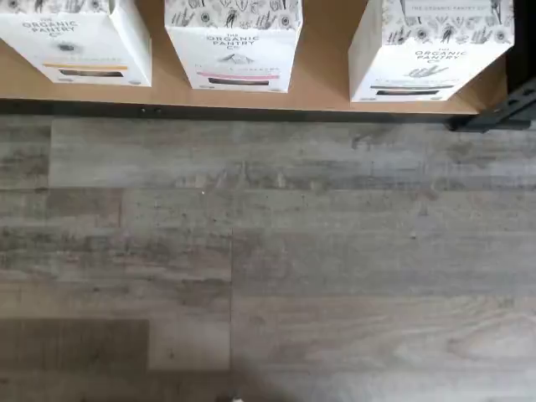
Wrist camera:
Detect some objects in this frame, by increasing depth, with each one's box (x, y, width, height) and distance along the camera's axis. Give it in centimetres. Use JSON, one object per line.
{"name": "white cardboard box", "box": [348, 0, 166, 102], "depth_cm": 46.7}
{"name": "white cardboard box", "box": [165, 0, 138, 92], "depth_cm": 48.5}
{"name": "white cardboard box", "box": [0, 0, 152, 86], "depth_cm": 50.3}
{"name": "wooden shelf", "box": [0, 0, 507, 114], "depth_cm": 63.7}

